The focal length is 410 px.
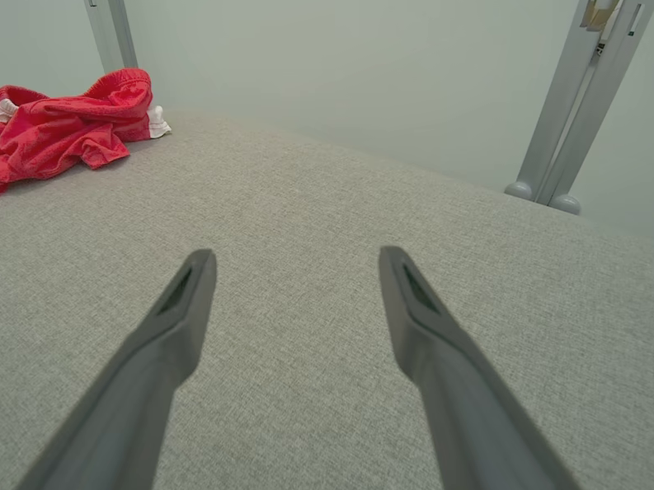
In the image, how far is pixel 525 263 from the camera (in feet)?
1.015

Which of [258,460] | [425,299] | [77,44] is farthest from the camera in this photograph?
[77,44]

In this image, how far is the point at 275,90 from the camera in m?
0.832

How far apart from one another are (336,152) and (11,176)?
33.4 centimetres

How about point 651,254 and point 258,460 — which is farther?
point 651,254

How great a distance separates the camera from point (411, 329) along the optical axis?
8.7 cm

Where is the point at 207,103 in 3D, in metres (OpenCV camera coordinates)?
(-0.292, -0.347, 0.957)

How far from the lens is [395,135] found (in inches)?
29.28

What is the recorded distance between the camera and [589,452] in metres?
0.205

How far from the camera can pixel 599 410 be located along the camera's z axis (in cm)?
22.2

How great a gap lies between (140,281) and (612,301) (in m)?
0.318

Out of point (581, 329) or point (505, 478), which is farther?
point (581, 329)

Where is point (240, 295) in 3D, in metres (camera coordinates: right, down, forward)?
(-0.058, 0.034, 0.268)

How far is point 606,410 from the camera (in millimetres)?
222

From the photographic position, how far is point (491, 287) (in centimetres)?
28.7

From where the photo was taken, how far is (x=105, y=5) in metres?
0.876

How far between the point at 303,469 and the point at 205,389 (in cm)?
6.6

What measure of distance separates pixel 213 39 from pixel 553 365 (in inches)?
34.71

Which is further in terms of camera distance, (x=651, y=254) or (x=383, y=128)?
(x=383, y=128)

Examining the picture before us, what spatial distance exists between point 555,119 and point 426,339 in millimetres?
629

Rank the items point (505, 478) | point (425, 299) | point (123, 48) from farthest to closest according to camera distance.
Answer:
point (123, 48), point (425, 299), point (505, 478)

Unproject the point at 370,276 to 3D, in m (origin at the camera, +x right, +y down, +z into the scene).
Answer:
(0.029, 0.022, 0.287)

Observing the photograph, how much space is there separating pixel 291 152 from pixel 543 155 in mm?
406
